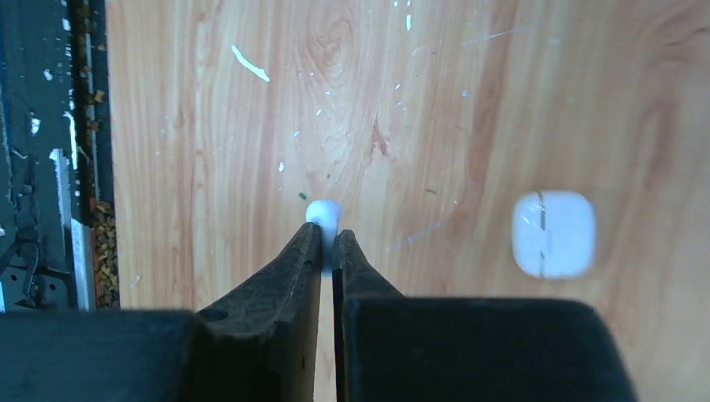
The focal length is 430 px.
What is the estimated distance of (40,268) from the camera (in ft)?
1.205

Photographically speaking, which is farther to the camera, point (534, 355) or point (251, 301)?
point (251, 301)

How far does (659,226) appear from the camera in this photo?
10.22 inches

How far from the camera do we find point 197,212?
322mm

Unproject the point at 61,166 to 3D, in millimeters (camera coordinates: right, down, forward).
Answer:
(-238, -28, 336)

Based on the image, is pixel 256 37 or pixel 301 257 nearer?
pixel 301 257

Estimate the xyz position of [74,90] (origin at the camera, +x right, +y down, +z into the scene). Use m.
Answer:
(-0.215, -0.085, 0.316)

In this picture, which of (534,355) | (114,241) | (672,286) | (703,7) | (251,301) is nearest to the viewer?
(534,355)

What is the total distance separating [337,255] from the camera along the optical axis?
120mm

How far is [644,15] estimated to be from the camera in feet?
0.754

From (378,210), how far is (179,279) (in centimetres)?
17.6

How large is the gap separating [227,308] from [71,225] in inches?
13.66

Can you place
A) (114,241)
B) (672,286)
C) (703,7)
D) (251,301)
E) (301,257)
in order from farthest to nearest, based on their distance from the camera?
(114,241), (672,286), (703,7), (301,257), (251,301)

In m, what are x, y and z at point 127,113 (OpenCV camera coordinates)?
(-0.169, -0.065, 0.309)

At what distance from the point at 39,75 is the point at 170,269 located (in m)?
0.180

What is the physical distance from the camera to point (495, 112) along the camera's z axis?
259mm

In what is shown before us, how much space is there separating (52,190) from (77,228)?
0.124ft

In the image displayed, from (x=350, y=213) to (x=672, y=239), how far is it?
199 mm

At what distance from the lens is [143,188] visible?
1.066 feet

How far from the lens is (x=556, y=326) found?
0.112ft

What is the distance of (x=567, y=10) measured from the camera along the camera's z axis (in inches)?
9.29

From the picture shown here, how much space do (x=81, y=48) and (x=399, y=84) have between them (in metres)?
0.244

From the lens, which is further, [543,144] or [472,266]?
[472,266]
